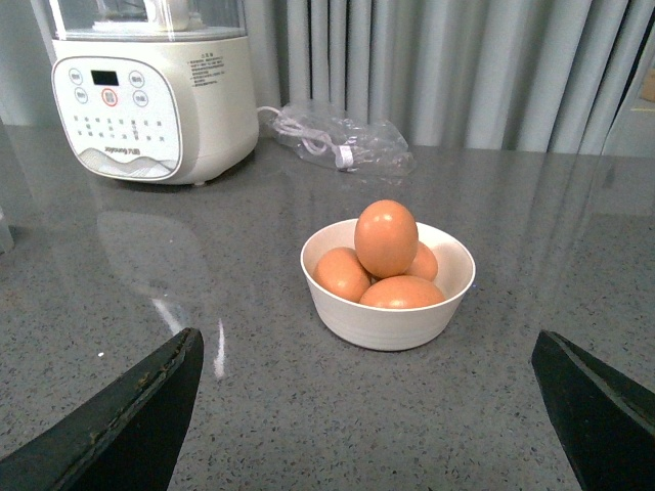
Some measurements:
Looking at the topmost egg near column 385, row 229, how wide is it in cm? Digits only.
4.0
What depth would a depth sensor at the camera report for the topmost egg near column 385, row 229 in cm? Digits only.
25.3
Range to the white bowl near column 374, row 327 in cm? Digits only.
24.3
